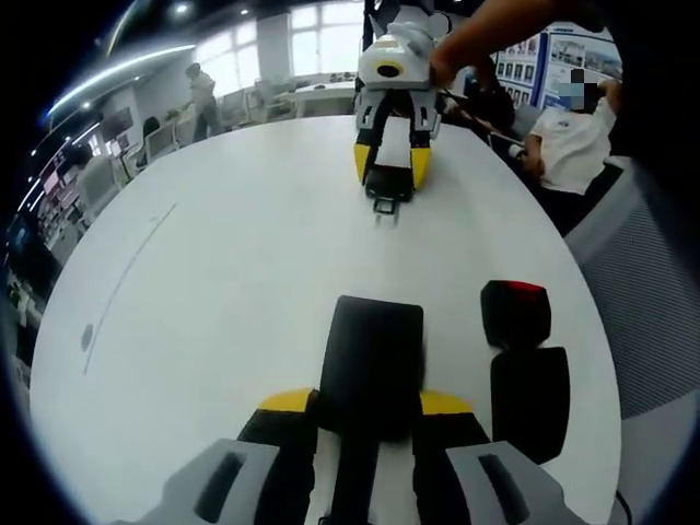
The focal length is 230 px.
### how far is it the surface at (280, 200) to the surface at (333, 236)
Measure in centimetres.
Around 10 centimetres, point to point.

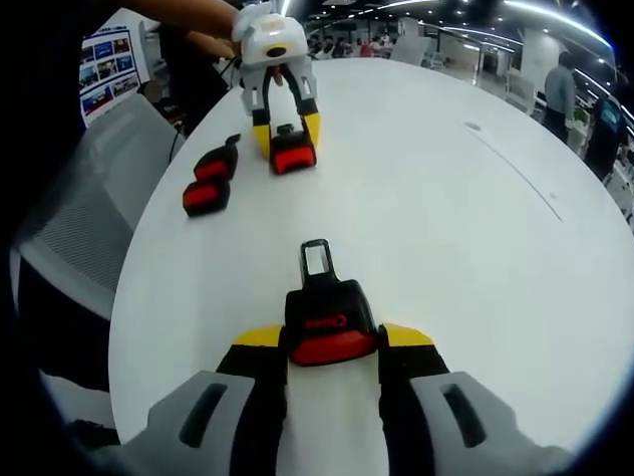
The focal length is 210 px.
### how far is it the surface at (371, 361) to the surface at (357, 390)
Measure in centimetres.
Around 2 centimetres, point to point.

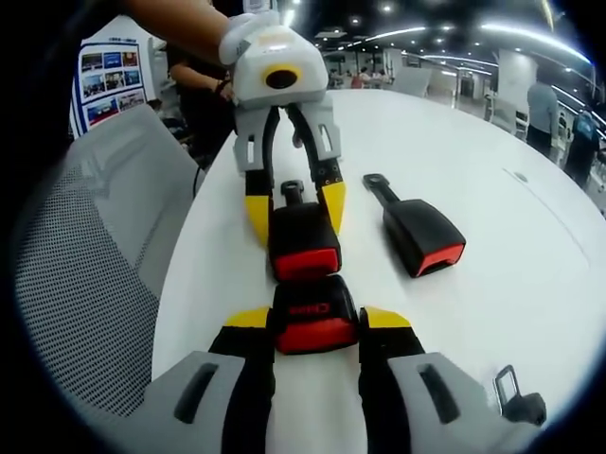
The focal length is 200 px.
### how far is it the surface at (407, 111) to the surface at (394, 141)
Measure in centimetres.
Around 43 centimetres, point to point.

